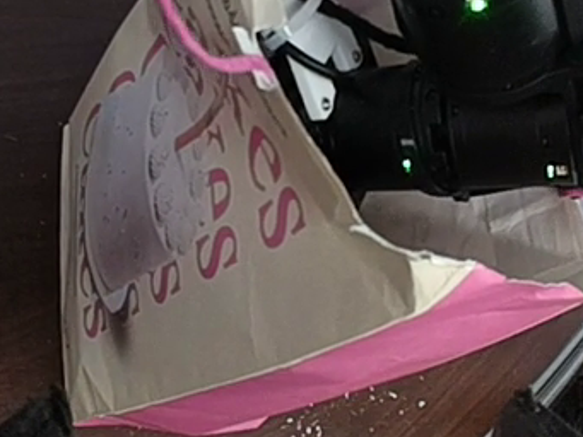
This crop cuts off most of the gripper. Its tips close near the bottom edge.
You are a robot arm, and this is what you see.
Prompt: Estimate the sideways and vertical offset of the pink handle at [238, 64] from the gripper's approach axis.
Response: 15 mm to the left, 37 mm up.

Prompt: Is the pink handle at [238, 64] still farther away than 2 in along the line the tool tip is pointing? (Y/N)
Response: Y.

